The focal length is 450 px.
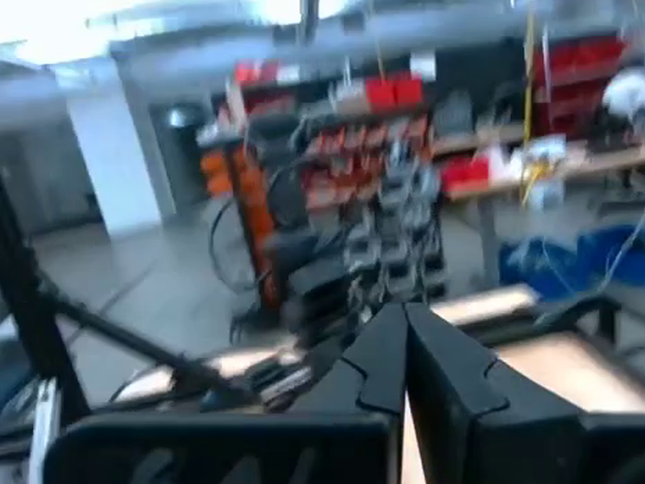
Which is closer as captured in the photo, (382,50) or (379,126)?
(379,126)

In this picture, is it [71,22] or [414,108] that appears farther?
[71,22]

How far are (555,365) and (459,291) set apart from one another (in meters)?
2.08

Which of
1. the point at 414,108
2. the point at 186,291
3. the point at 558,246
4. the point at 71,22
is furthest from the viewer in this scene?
the point at 71,22

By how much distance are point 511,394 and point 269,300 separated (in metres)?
2.65

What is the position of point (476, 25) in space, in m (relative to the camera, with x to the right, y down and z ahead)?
(1.575, -2.210, 4.455)

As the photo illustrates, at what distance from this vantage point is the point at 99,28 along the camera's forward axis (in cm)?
446.8

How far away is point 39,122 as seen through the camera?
186.10 inches

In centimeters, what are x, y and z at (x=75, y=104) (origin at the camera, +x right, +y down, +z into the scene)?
(-248.4, -138.9, 472.2)

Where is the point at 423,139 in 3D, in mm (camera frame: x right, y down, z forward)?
(493, -497, 2142)

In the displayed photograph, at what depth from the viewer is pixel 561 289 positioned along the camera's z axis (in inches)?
95.89

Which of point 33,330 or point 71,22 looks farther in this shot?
point 71,22

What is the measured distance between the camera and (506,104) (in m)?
4.59

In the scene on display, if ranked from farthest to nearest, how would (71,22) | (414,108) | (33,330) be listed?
(71,22) → (414,108) → (33,330)

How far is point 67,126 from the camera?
475.6cm

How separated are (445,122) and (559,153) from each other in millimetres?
2482

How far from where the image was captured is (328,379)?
0.07 metres

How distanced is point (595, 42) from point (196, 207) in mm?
4283

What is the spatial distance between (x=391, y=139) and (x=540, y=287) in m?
1.25

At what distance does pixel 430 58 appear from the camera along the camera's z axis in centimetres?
448.7

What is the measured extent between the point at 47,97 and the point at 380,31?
11.137ft

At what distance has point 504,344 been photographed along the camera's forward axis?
649mm

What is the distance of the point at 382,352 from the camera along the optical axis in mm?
76
